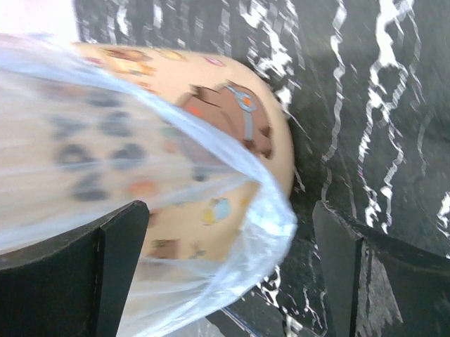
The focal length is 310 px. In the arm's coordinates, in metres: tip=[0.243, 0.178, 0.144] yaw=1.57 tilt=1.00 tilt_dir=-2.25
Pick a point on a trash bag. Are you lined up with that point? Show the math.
Trash bag: at (56, 129)
Spot straight below the gripper: (368, 158)
Offset right in the image ≈ -0.063 m
Offset up in the image ≈ 0.036 m
Image right, in the arm's axes = (cos(yaw), sin(yaw)) = (cos(1.57), sin(1.57)) = (0.001, 1.000)
Image up, in the arm's axes = (-sin(yaw), cos(yaw)) = (-1.000, 0.001)
Move = offset right × image right + offset up × image up = -0.063 × (0.001, 1.000) + 0.036 × (-1.000, 0.001) = (-0.036, -0.063) m
New position = tip + move = (0.243, 0.178) + (-0.036, -0.063) = (0.207, 0.115) m
Distance to move = √((-0.036)² + (-0.063)²) = 0.073 m
Lined up (within 0.02 m)? 0.073 ≥ 0.02, so no
